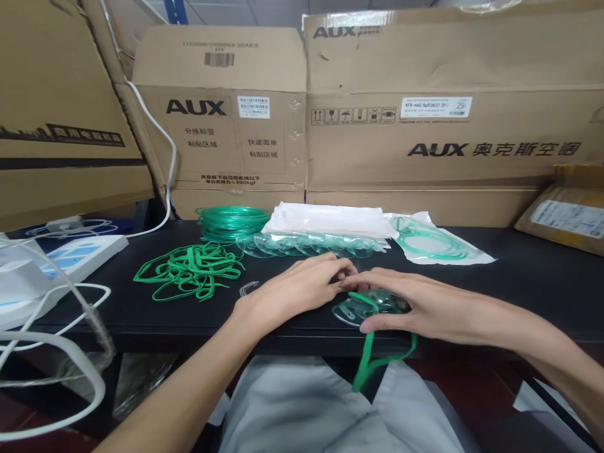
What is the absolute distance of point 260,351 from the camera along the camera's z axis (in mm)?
340

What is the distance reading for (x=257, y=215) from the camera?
1.605ft

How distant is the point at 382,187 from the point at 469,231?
363 mm

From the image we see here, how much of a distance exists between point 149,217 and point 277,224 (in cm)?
37.4

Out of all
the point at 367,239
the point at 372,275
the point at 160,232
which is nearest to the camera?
the point at 372,275

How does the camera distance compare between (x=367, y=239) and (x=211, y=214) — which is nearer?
(x=367, y=239)

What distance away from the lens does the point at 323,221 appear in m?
0.45

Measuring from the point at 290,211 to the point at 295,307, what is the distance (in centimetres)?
32.6

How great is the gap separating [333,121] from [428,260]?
430 mm

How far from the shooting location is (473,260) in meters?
0.35

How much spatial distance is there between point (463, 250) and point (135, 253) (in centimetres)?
67.0

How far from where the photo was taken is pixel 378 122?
0.43m

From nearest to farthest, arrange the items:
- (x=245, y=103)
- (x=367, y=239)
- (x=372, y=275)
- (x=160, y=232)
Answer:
(x=372, y=275) < (x=367, y=239) < (x=245, y=103) < (x=160, y=232)

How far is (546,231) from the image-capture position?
0.46 metres

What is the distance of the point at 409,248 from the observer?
40.7 cm

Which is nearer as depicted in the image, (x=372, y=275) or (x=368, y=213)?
(x=372, y=275)

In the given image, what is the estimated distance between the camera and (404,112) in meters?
0.42

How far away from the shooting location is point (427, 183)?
486 mm

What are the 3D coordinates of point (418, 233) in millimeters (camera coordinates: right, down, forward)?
(282, 23, 466)

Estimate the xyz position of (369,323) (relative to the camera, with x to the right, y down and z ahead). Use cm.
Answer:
(7.1, 13.4, 20.5)

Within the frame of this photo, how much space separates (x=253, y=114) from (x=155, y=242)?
0.45m

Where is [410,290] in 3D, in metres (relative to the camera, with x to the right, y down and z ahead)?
(0.103, 0.080, 0.183)

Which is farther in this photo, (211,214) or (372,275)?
(211,214)
